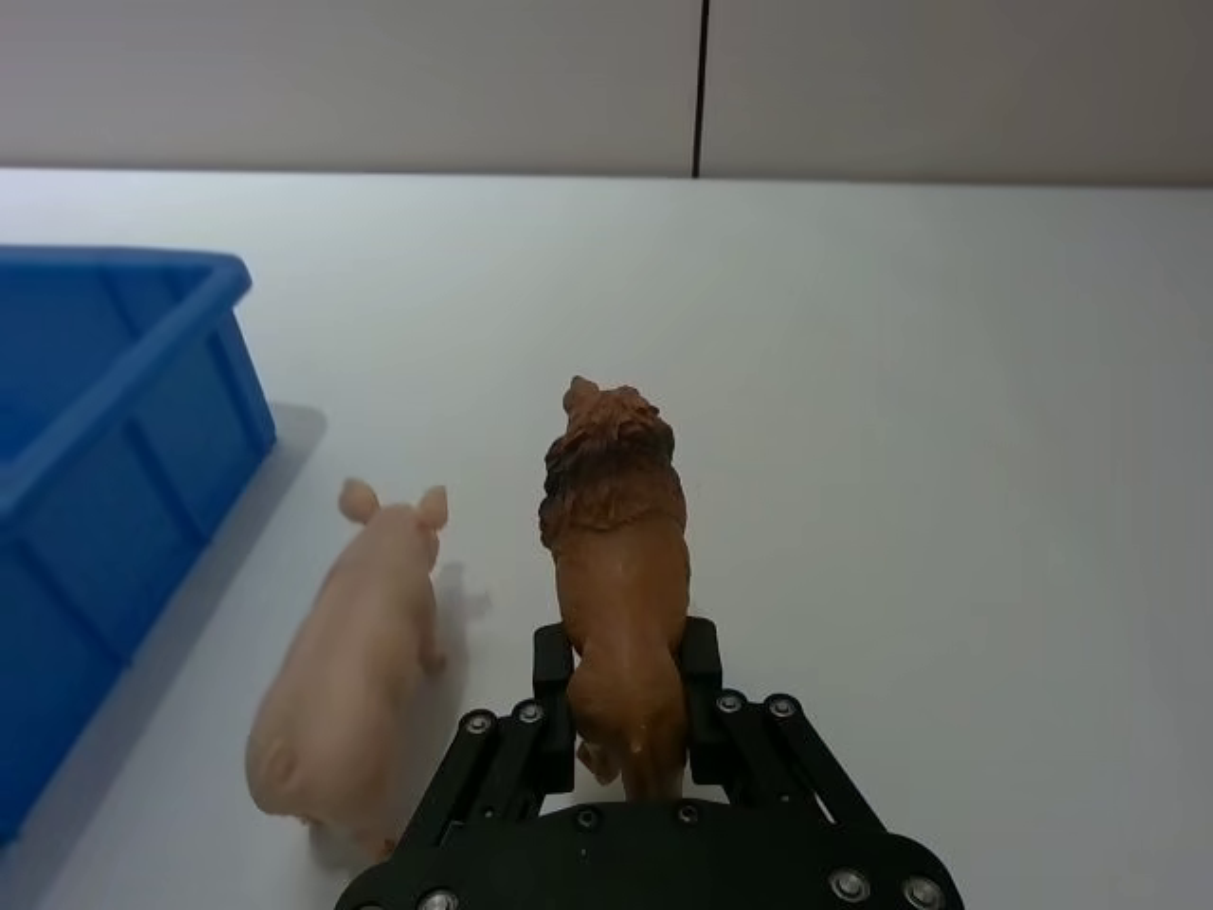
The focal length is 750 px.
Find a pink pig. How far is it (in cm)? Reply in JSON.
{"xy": [326, 740], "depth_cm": 14.6}
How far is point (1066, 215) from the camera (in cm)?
41.8
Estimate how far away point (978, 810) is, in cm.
18.2
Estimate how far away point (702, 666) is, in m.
0.154
